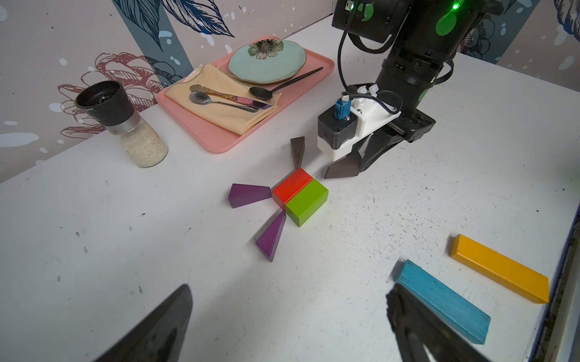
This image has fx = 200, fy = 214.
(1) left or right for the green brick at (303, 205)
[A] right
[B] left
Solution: A
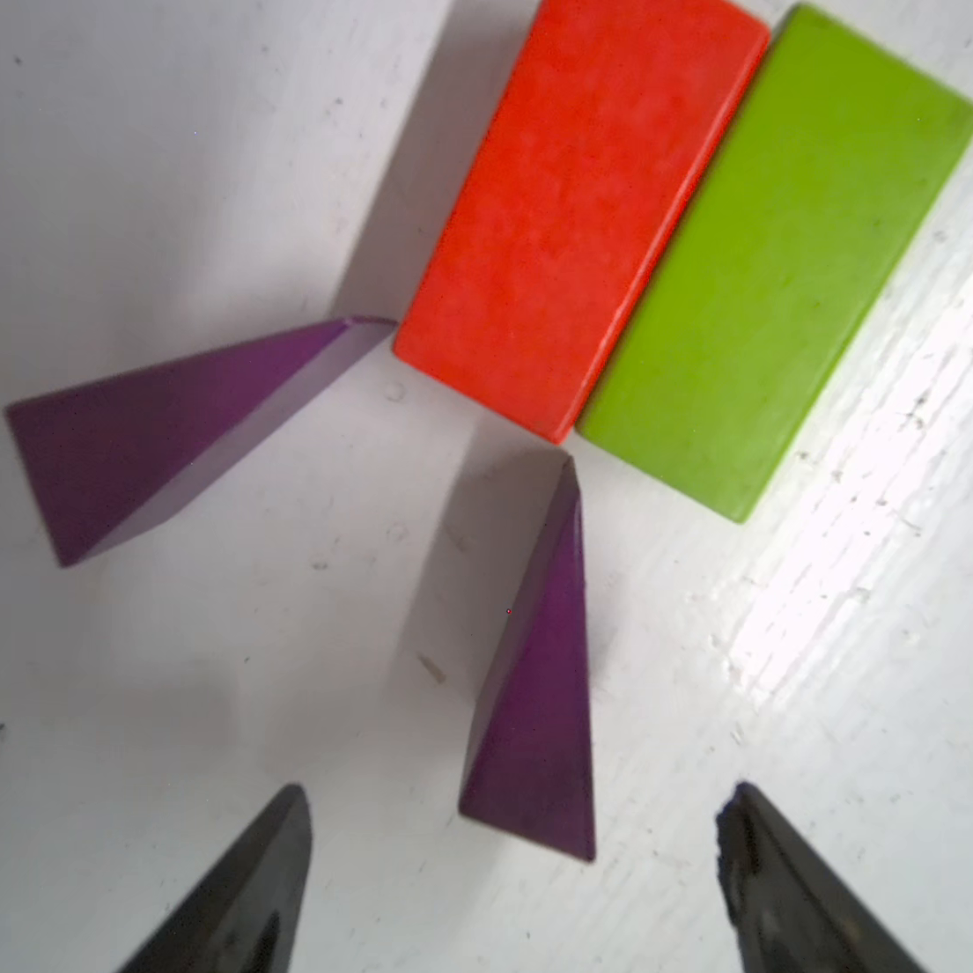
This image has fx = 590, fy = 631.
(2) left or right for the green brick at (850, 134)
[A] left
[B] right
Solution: B
